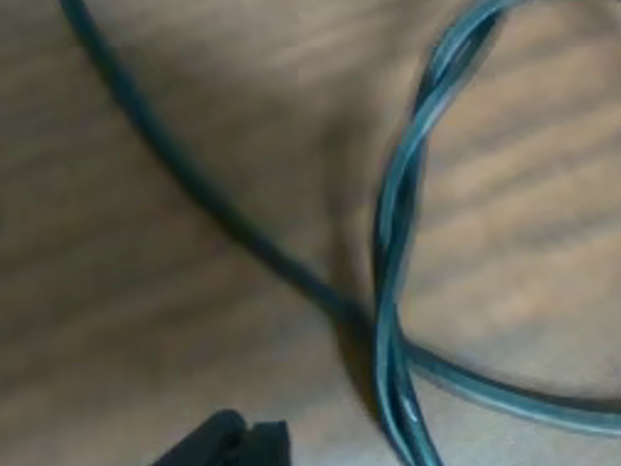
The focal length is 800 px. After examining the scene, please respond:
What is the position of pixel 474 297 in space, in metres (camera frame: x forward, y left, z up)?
(0.186, -0.039, -0.015)

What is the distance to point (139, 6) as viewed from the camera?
0.191 metres

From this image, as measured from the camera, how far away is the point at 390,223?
0.186 meters

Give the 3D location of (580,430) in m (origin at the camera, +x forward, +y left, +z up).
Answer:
(0.183, -0.063, -0.046)

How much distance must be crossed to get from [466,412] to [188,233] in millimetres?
74

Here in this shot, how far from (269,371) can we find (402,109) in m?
0.068

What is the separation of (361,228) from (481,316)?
0.035 meters

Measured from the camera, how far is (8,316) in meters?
0.176

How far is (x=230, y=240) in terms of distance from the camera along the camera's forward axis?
0.184 m

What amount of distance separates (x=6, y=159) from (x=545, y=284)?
123 millimetres

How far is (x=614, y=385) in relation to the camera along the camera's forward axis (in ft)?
0.610

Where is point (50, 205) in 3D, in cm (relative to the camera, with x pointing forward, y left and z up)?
(18.1, 5.3, 0.6)

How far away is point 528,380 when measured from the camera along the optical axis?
184mm

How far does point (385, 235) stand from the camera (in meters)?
0.185

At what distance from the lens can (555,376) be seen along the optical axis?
0.607ft

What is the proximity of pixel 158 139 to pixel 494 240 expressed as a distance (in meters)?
0.080

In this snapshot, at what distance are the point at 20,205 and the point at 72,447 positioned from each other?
0.166 ft

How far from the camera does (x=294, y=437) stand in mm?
177

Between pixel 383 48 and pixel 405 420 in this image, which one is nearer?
pixel 405 420
